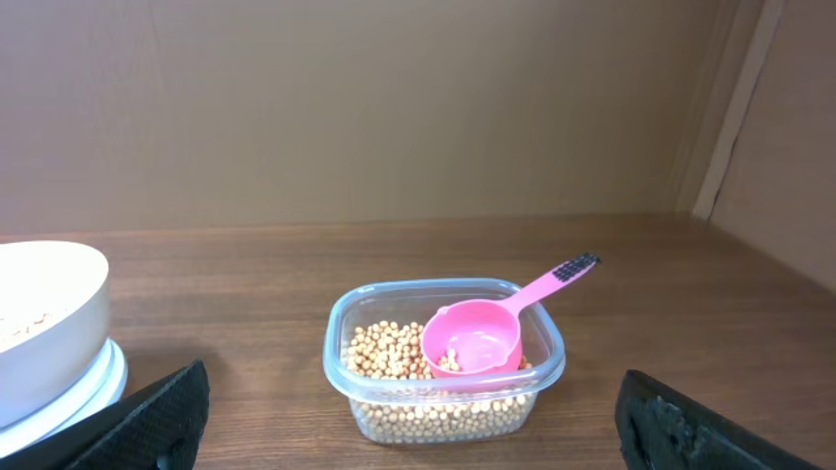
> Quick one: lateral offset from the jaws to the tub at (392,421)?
I'd say 1.4 cm left.
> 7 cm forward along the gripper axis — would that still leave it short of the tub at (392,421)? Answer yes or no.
yes
